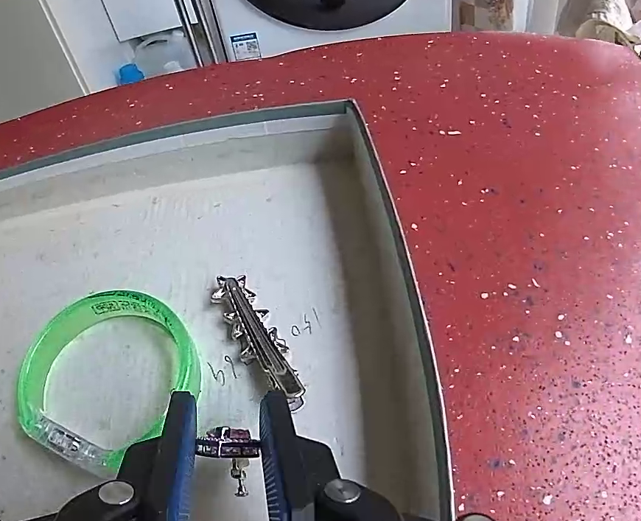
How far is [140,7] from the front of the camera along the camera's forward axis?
95.4 cm

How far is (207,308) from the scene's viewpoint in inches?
7.10

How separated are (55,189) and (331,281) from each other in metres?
0.16

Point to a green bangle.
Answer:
(104, 371)

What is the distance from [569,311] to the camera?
0.17 m

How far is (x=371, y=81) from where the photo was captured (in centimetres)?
28.4

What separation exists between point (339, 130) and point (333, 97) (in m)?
0.07

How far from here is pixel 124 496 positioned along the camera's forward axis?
0.07 meters

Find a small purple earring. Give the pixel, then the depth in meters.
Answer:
[228,444], 0.125 meters

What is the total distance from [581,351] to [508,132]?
0.14 m

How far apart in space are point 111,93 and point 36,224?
14.7cm

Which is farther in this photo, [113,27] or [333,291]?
[113,27]

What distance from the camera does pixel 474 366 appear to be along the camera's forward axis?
0.16 m

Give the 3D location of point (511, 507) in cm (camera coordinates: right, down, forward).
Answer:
(7.0, 8.1, 12.9)

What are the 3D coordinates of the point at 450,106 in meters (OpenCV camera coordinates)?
(0.083, -0.094, 0.262)

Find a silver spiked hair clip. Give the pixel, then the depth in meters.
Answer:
(258, 339), 0.162 meters

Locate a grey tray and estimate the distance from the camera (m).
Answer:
(406,305), 0.148 m

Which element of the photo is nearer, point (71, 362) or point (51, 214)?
point (71, 362)

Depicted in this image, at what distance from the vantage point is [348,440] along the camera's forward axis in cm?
14.4

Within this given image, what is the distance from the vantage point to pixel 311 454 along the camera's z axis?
0.09 m

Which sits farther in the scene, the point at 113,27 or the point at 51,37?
the point at 113,27

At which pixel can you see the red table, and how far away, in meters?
(605,305), 0.173 meters
